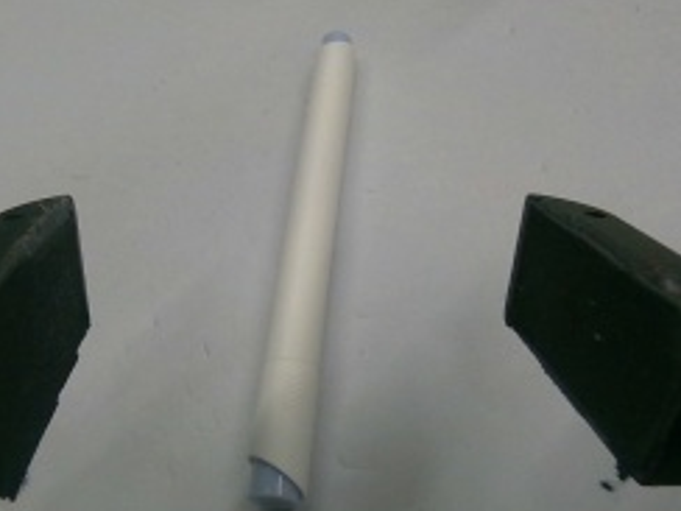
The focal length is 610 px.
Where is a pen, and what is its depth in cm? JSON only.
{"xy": [305, 275], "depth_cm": 15.1}
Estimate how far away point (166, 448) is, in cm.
14.0
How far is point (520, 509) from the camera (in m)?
0.115
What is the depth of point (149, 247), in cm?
17.7
